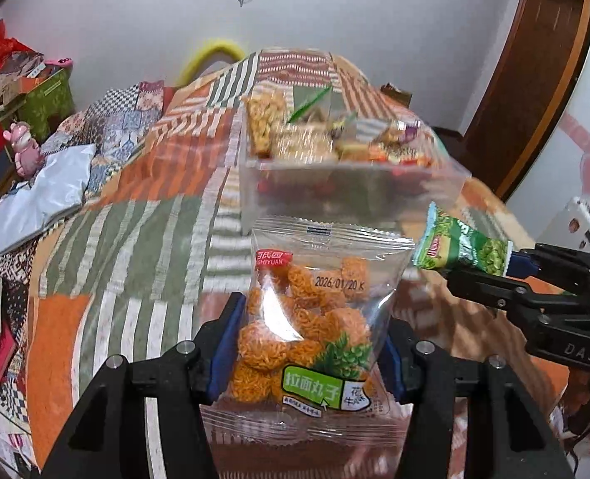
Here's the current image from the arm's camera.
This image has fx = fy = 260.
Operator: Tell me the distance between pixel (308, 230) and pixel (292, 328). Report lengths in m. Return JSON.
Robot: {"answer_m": 0.051}
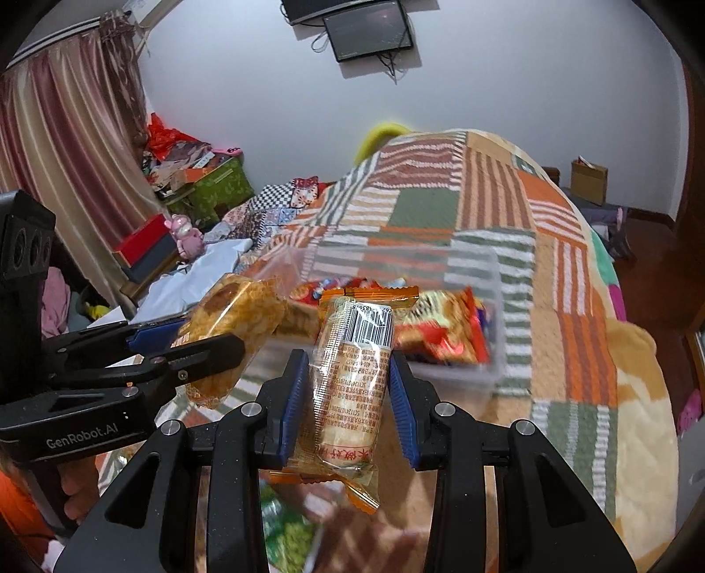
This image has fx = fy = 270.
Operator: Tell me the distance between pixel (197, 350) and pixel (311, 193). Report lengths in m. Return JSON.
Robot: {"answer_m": 0.955}
